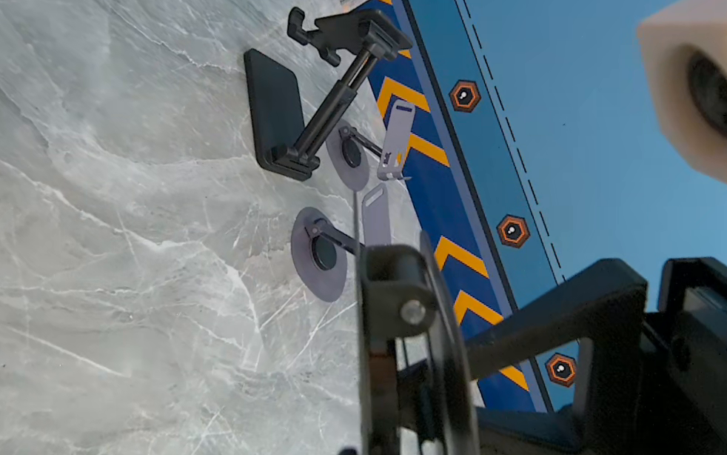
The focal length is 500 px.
If you stretched a string from the phone stand @ (x=277, y=113) straight to the spot at (x=362, y=46), how long would it be? Use meters.
Answer:
roughly 0.103m
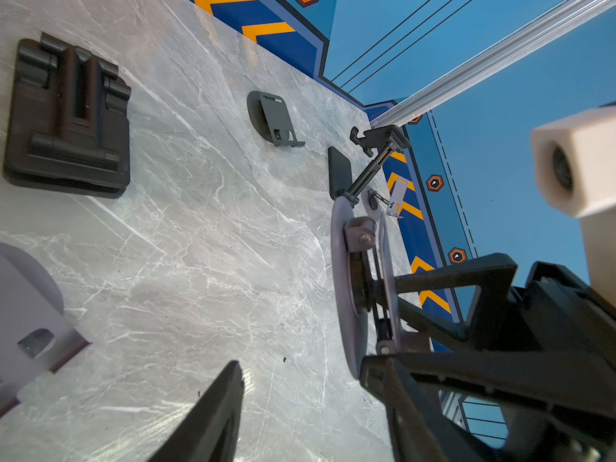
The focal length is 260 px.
If you stretched a string from the spot at (x=281, y=426) straight to the spot at (x=208, y=346), how long would it be? Use meters.
Answer:
roughly 0.122m
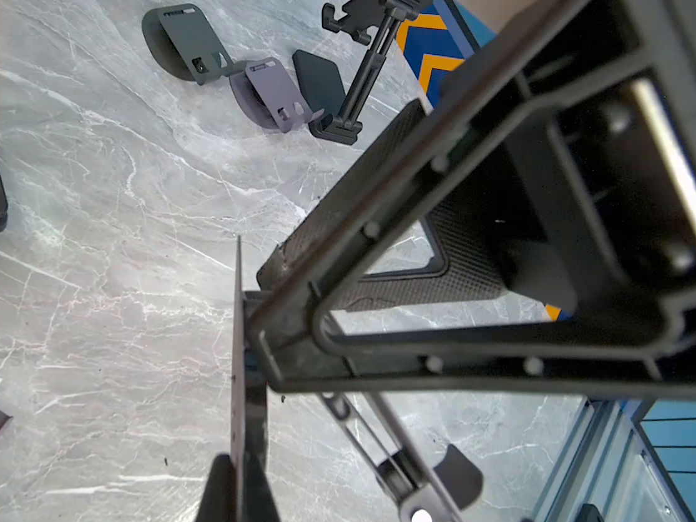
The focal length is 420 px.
If you stretched a string from the spot at (x=679, y=259) straight to the spot at (x=14, y=137), how long would it be? Use meters.
Answer:
roughly 0.334m
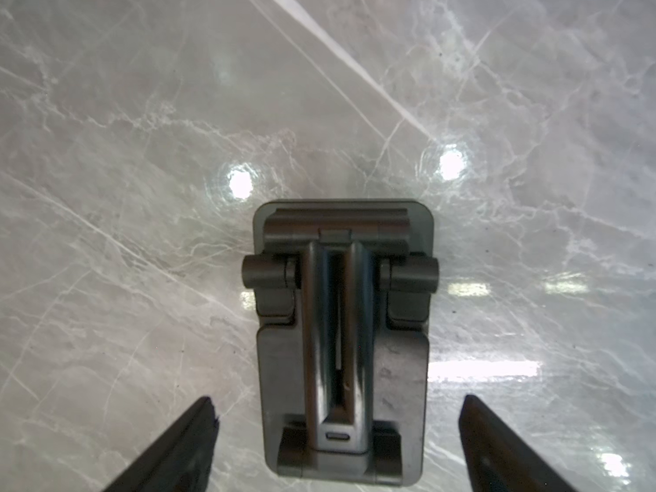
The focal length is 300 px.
If you stretched a string from the black phone stand @ (x=339, y=341) straight to the counter @ (x=109, y=215), how long would it be? Use meters.
Answer:
roughly 0.114m
